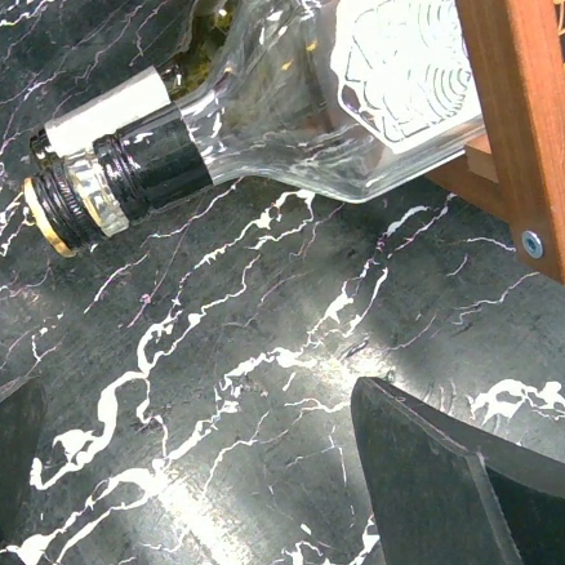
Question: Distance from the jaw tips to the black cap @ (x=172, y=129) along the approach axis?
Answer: Approximately 6.7 cm.

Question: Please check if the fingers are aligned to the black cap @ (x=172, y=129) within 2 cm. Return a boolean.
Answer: false

